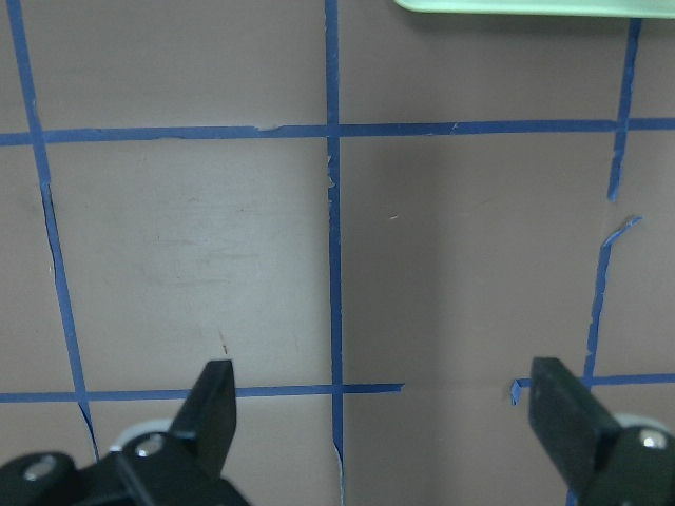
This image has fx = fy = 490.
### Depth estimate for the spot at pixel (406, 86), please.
Approximately 39.4 centimetres.

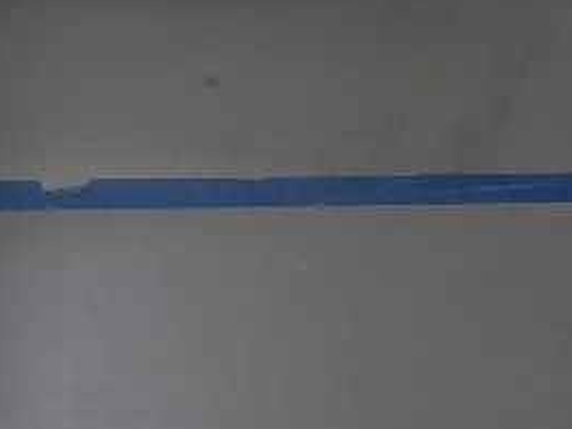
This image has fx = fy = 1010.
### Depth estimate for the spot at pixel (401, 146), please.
Approximately 33.8 centimetres.

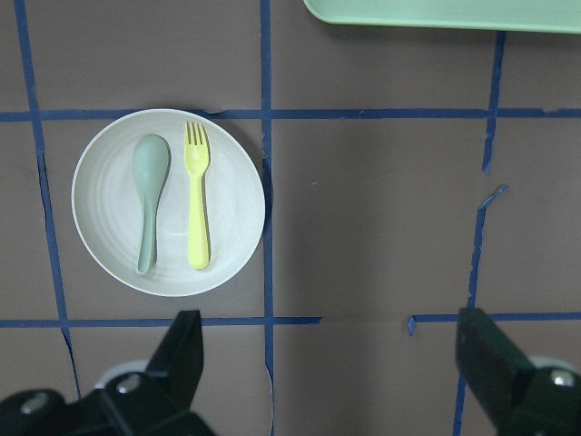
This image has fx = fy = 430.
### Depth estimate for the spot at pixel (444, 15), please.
Approximately 42.4 centimetres.

